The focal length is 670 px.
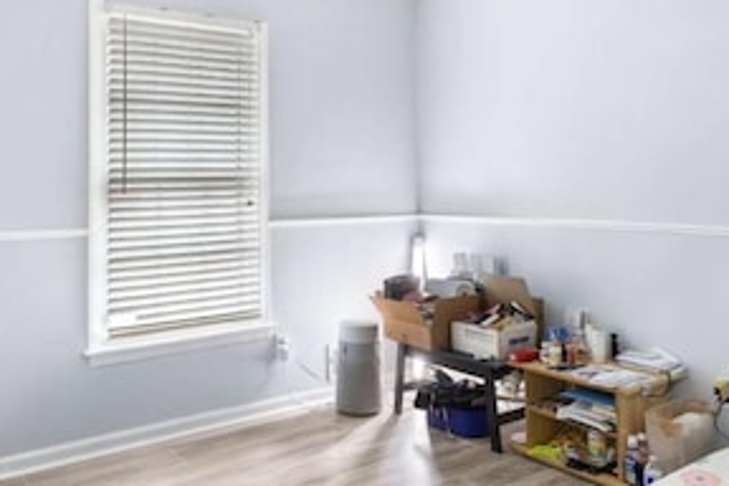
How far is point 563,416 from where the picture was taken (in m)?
3.16

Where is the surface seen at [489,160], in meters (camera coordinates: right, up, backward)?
(0.77, 0.51, -4.07)

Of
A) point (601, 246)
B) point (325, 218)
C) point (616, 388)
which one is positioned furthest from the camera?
point (325, 218)

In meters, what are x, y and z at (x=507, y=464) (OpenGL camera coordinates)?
(0.68, -1.03, -3.23)

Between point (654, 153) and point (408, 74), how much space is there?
72.5 inches

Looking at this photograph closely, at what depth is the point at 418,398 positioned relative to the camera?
12.2ft

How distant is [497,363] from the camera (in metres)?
3.45

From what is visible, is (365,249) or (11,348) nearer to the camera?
(11,348)

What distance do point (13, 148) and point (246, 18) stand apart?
1410 millimetres

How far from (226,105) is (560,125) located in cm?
186

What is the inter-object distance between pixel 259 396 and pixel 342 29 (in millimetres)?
2277

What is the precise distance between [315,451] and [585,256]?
1710 mm

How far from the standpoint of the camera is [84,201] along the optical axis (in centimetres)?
340

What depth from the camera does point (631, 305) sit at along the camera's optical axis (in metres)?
3.34

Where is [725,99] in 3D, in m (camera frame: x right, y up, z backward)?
(1.62, 0.65, -2.92)

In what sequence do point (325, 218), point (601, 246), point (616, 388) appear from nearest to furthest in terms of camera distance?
point (616, 388), point (601, 246), point (325, 218)

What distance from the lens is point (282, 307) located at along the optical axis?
403 centimetres

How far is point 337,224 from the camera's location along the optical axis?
419 cm

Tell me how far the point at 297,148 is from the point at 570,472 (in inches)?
90.4

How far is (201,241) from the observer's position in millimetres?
3771

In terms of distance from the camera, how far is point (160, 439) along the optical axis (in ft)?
12.0

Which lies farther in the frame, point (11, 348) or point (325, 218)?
point (325, 218)

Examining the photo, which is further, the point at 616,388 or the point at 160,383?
the point at 160,383
